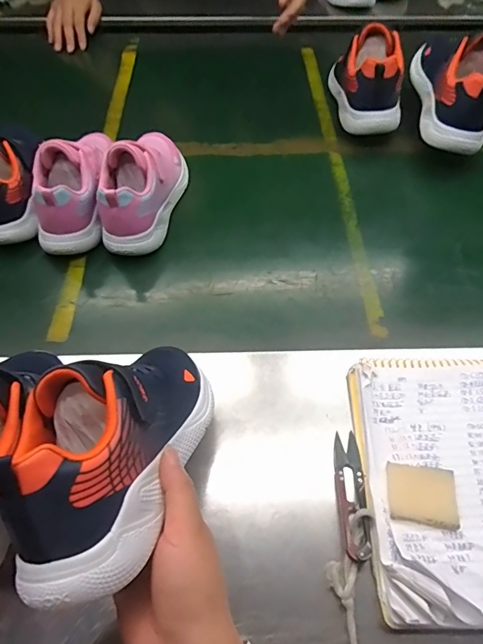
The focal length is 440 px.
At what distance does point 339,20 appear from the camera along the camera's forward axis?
901 millimetres

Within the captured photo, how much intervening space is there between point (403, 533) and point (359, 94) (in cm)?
56.4

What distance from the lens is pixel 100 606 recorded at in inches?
12.53

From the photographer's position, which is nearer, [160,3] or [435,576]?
[435,576]

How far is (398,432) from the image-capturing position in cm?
38.7

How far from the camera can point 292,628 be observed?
0.31 m

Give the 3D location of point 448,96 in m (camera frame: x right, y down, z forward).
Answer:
(0.273, -0.297, 0.584)

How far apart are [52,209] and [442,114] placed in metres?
0.52

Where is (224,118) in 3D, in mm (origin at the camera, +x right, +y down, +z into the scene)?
(-42, -503, 1103)

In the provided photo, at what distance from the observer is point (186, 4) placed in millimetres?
1130

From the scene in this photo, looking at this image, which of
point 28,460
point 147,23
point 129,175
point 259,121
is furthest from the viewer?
point 259,121

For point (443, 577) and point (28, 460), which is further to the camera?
point (443, 577)

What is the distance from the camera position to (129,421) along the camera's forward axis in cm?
26.3

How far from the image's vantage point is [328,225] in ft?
1.89

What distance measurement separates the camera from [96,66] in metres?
0.90

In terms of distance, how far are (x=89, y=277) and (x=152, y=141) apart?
21.1 centimetres

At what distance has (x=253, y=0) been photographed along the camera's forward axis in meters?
1.17

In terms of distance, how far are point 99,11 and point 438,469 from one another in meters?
0.97

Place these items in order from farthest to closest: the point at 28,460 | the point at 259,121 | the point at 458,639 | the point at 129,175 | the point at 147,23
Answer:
the point at 259,121
the point at 147,23
the point at 129,175
the point at 458,639
the point at 28,460

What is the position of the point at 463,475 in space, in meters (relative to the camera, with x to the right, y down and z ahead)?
(0.185, 0.128, 0.367)

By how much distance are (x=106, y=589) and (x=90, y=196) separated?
0.42 m

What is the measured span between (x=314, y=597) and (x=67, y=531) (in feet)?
0.65

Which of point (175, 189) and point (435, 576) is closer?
point (435, 576)
